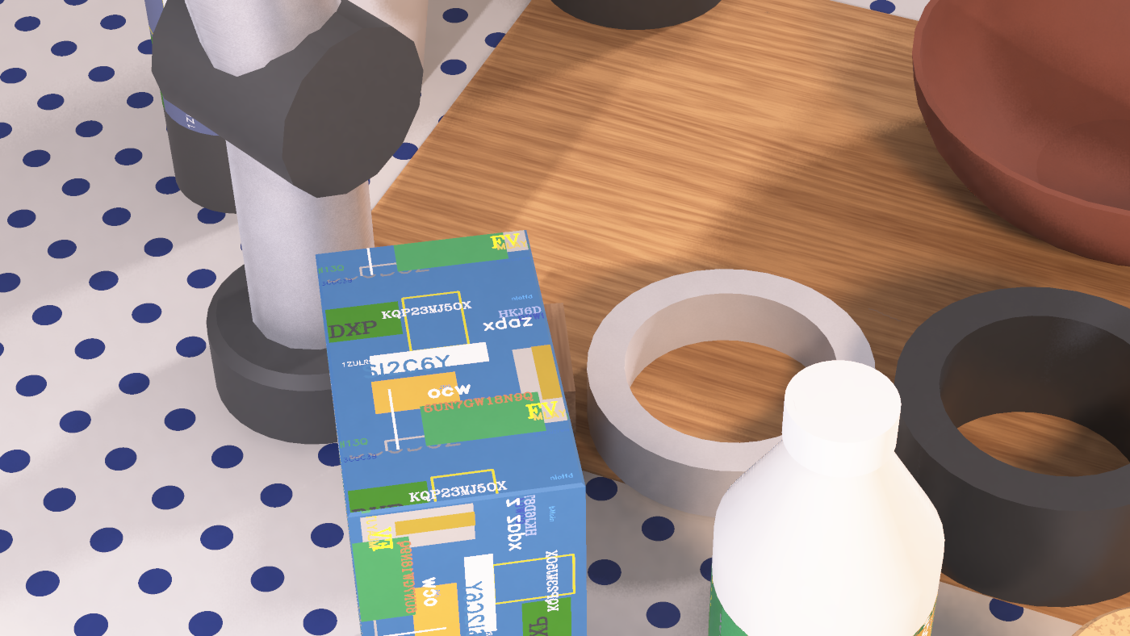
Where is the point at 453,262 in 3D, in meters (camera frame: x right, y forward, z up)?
(-0.031, 0.616, 0.015)

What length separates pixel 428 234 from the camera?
34.63 inches

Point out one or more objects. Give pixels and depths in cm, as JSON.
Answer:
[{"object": "box", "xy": [454, 441], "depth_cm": 56.6}, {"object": "bottle", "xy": [828, 521], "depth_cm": 57.9}]

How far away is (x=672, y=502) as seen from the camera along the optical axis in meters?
0.77

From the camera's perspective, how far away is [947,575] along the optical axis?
2.455 ft

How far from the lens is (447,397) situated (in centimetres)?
57.8

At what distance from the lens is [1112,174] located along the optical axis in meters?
0.90

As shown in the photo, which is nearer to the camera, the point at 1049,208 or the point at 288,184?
the point at 288,184

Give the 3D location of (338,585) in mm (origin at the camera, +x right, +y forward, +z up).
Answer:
(-77, 750, -91)

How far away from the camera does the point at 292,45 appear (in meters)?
0.69

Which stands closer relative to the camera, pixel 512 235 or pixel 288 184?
pixel 512 235

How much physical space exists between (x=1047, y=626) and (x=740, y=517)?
0.18 meters

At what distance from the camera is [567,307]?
84.7 centimetres

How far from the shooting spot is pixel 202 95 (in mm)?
713

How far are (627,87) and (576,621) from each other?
15.72 inches

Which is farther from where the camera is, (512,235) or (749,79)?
(749,79)

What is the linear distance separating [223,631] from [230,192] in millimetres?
215

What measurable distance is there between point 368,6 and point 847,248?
21.6 cm
